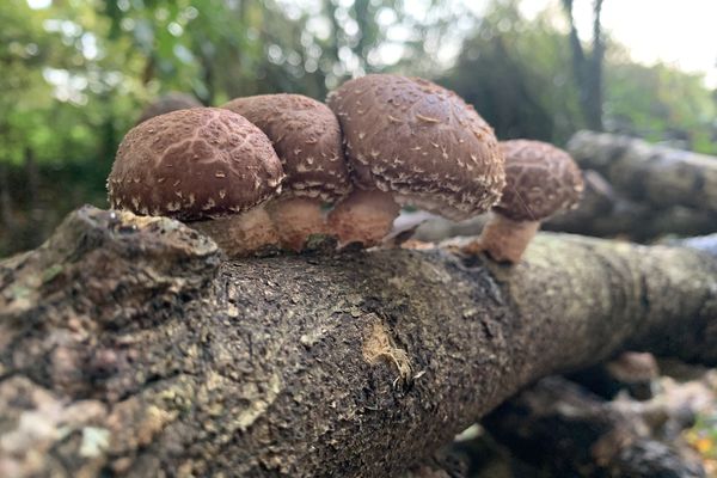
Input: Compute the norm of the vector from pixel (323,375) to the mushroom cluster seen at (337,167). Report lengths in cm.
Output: 7.9 cm
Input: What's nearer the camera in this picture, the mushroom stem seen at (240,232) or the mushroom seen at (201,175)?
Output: the mushroom
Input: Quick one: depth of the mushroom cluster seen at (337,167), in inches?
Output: 10.6 in
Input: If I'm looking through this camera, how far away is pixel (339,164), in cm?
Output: 27.1 cm
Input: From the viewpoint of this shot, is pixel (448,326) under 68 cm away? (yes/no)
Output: yes
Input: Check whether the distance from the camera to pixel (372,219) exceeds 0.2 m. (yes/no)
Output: yes
